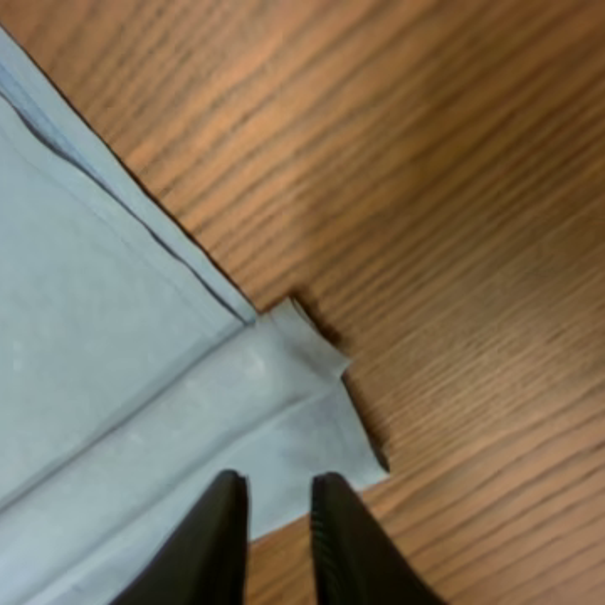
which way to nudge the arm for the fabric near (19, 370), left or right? Left
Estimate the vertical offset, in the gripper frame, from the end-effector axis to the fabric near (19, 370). 4.6 cm down
